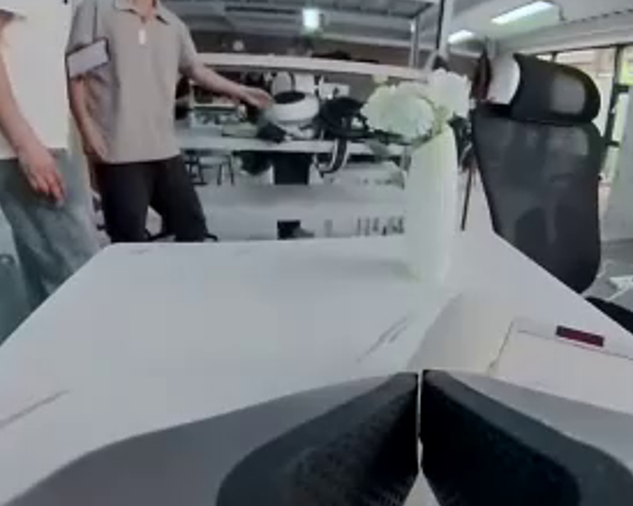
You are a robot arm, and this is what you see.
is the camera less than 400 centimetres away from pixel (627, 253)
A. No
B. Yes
B.
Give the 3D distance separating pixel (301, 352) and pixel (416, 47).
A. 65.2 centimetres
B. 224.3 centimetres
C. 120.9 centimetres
B.
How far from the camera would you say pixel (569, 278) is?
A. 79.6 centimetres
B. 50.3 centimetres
A.
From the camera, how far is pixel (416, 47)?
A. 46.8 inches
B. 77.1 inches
B.
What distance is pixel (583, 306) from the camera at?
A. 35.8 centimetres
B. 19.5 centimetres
A.
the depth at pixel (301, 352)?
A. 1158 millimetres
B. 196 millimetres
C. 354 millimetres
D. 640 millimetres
C.
